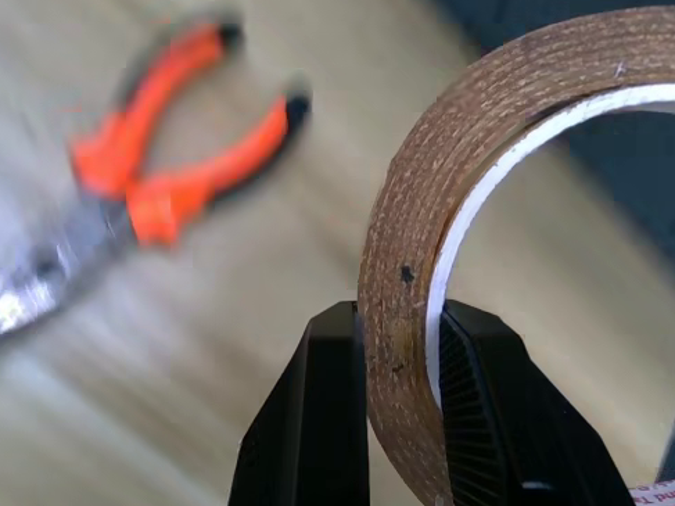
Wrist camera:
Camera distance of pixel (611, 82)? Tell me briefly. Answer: Somewhere near 10.2 cm.
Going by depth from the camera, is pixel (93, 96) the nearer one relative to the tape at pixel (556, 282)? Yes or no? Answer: yes
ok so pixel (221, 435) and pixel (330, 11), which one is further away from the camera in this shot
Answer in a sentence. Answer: Pixel (330, 11) is more distant.
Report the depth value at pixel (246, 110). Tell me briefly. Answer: Depth: 22.5 cm.
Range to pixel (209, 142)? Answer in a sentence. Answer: The camera is 21.4 cm from pixel (209, 142).
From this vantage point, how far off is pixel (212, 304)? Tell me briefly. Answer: Around 20.8 cm.
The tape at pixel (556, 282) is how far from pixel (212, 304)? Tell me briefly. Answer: Just about 17.6 cm.
